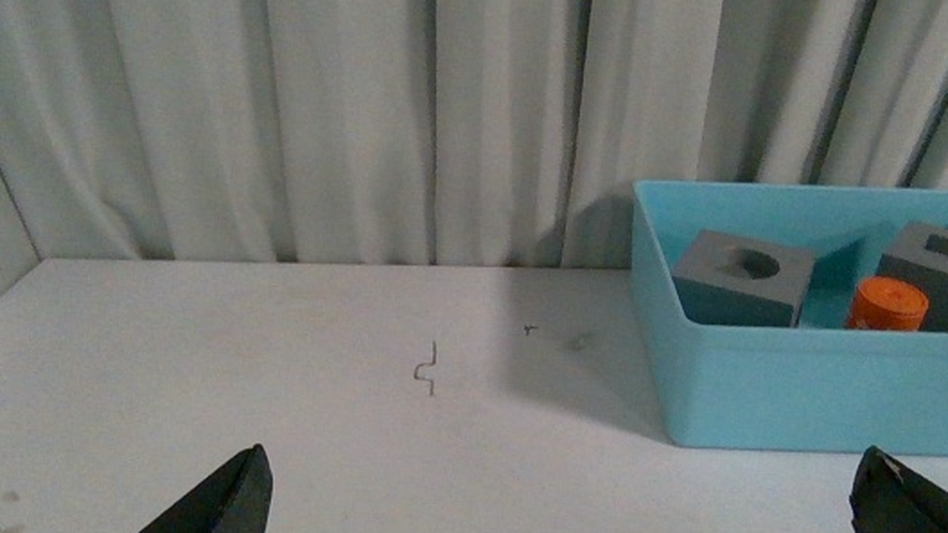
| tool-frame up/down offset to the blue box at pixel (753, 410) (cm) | down 21.8 |
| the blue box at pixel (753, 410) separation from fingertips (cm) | 39.5 |
